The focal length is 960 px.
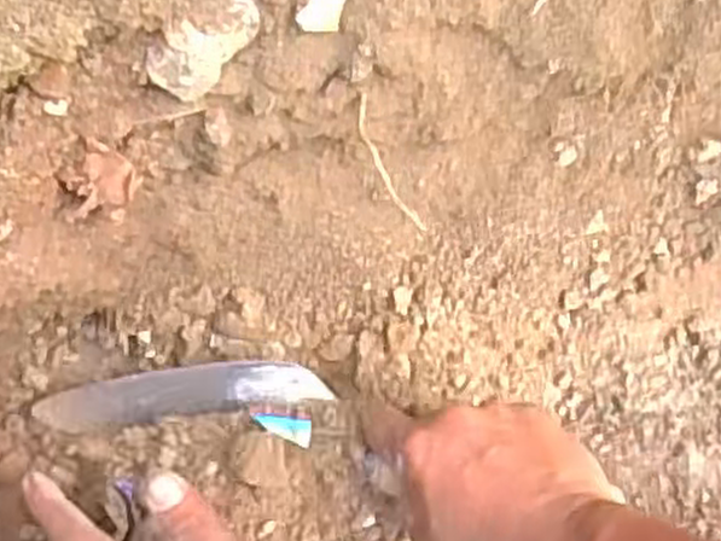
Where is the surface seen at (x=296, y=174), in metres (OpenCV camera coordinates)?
(-0.032, -0.047, 0.472)

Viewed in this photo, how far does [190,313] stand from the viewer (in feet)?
1.668

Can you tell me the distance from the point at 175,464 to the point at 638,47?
0.308 meters

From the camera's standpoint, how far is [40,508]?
1.484 feet

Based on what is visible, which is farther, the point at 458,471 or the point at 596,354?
the point at 596,354

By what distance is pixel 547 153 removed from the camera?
0.513 m

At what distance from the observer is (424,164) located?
1.622 ft

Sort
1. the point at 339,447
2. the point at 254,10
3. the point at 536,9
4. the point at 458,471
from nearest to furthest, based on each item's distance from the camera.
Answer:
the point at 254,10
the point at 536,9
the point at 458,471
the point at 339,447

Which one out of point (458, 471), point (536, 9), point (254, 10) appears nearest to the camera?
point (254, 10)

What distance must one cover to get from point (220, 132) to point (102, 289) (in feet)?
0.352

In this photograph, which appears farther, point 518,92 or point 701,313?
point 701,313

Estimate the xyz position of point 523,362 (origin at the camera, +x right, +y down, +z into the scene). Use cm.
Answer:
(9.8, 5.5, 58.4)

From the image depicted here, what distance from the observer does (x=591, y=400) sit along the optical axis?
58.2cm

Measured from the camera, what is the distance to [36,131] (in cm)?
36.1

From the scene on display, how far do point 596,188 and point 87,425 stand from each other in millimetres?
306

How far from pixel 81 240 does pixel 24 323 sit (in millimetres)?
67

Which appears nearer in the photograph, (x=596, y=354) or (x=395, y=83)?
(x=395, y=83)

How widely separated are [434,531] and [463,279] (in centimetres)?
15.6

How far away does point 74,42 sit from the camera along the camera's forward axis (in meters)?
0.322

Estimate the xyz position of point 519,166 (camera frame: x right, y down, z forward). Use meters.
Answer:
(0.085, -0.056, 0.515)

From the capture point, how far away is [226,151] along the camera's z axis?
0.413 metres

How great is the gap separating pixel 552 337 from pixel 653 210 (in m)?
0.096

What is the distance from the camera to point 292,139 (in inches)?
17.28
